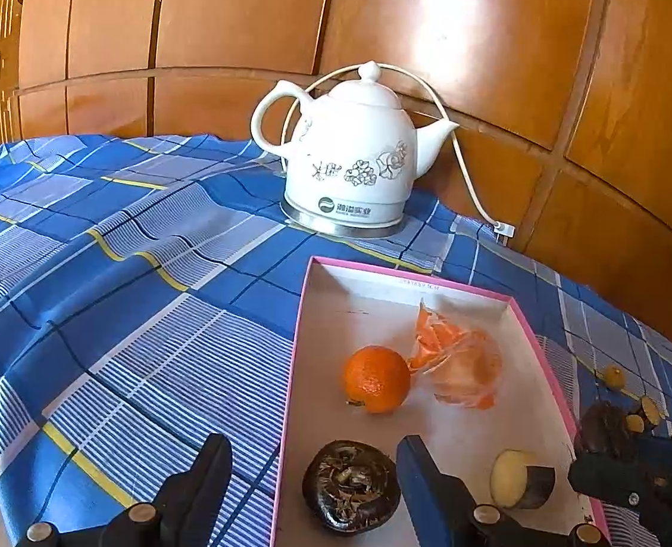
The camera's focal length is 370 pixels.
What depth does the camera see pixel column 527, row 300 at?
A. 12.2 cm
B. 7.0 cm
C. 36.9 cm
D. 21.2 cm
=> C.
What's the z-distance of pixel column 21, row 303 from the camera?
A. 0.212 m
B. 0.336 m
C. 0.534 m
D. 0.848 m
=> A.
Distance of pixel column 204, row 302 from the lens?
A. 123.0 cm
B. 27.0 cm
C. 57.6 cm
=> B.
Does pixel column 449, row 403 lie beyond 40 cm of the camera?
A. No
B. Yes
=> A.
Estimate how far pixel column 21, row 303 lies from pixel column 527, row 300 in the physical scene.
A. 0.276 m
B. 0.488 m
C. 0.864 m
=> B.
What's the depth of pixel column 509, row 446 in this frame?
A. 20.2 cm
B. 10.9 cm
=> A.
